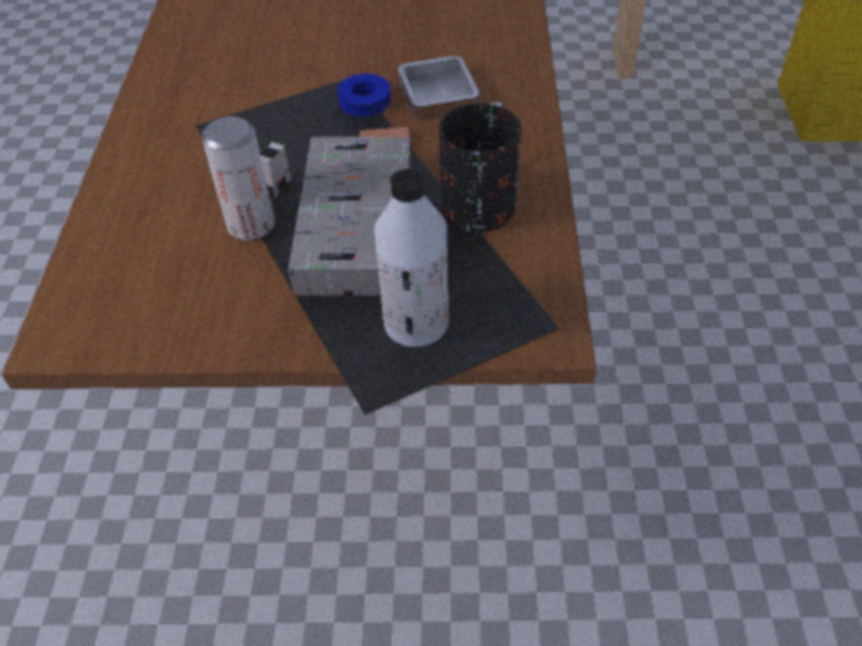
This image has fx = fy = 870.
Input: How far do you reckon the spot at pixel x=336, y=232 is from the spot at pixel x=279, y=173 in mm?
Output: 143 millimetres
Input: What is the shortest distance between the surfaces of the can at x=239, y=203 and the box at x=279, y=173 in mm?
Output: 28 millimetres
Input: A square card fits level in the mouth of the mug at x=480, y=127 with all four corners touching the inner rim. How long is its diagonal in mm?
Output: 82 millimetres
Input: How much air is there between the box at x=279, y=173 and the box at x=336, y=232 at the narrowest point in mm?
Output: 27 millimetres
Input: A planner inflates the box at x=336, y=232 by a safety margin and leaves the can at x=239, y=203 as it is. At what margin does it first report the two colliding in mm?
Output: 35 millimetres
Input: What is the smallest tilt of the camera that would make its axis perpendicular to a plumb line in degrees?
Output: 49°
